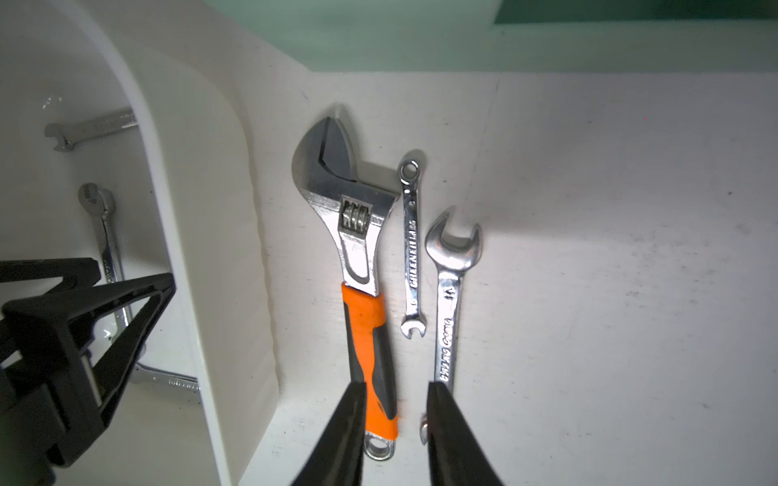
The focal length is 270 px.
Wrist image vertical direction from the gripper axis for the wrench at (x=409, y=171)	up
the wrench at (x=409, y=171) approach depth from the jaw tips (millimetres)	78
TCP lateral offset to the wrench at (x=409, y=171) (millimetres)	right: 10
